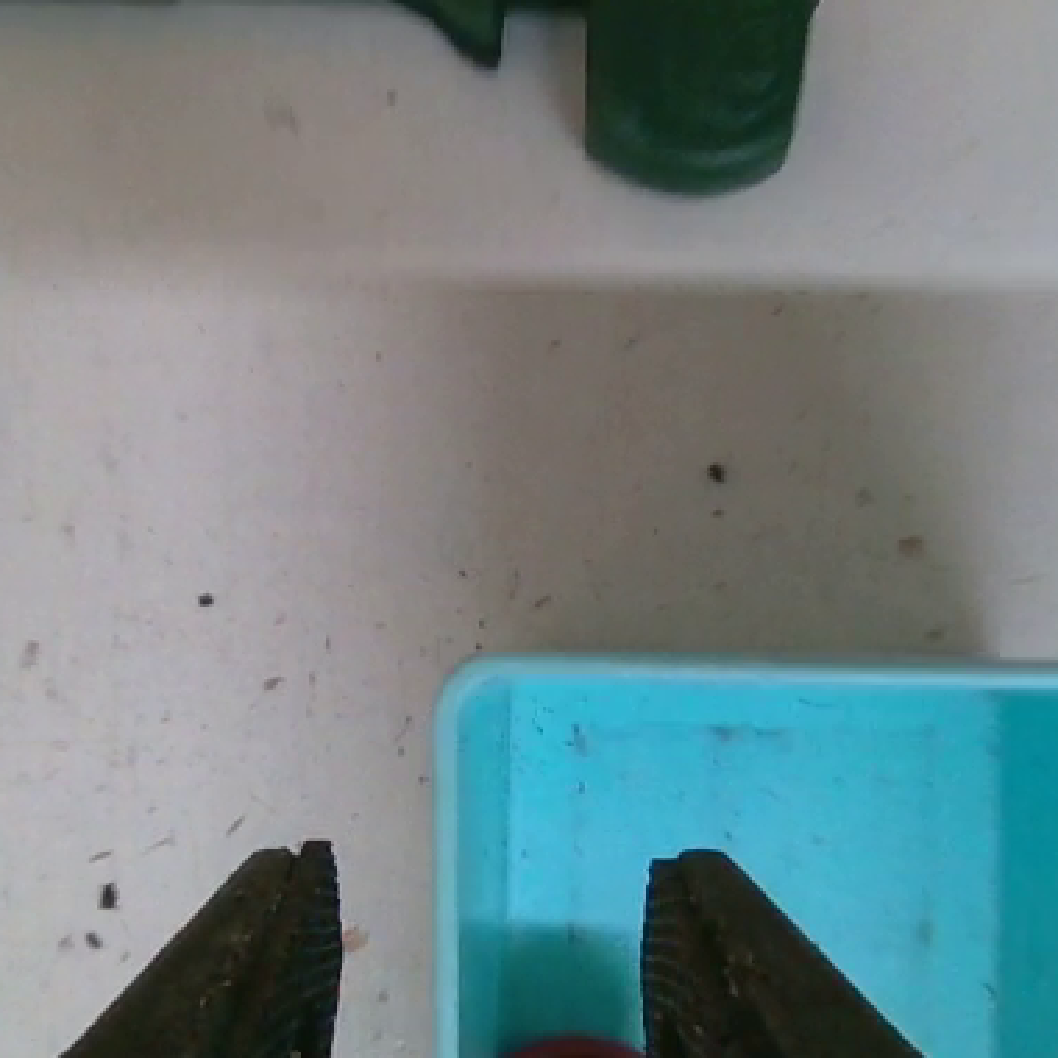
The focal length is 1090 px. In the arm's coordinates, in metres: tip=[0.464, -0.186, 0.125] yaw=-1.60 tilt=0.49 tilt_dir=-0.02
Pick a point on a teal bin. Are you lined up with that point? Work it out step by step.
Teal bin: pixel (839, 853)
Where the gripper would land: (509, 746)
Gap right in the image ≈ 0.062 m
Gap up in the image ≈ -0.021 m
Image right, in the arm's axes = (cos(yaw), sin(yaw)) = (cos(-1.60), sin(-1.60)) = (-0.029, -1.000)
Image up, in the arm's axes = (-sin(yaw), cos(yaw)) = (1.000, -0.029)
Move = gap right × image right + gap up × image up = 0.062 × (-0.029, -1.000) + (-0.021) × (1.000, -0.029) = (-0.023, -0.061) m
Goal = tip + move = (0.464, -0.186) + (-0.023, -0.061) = (0.441, -0.247) m
Length of the move = √((-0.023)² + (-0.061)²) = 0.065 m
Lined up (within 0.02 m)? 0.065 ≥ 0.02, so no
